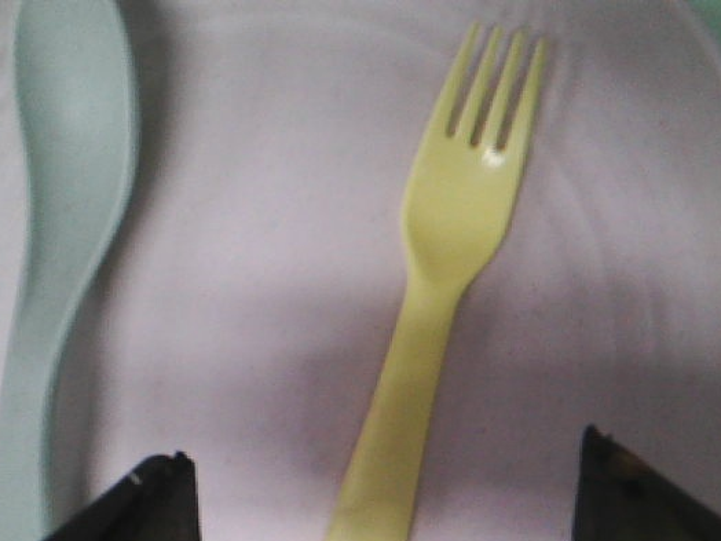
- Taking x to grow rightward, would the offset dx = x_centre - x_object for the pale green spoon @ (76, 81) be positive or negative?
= positive
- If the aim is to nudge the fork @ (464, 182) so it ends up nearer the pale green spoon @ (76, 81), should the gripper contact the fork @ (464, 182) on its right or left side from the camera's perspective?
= right
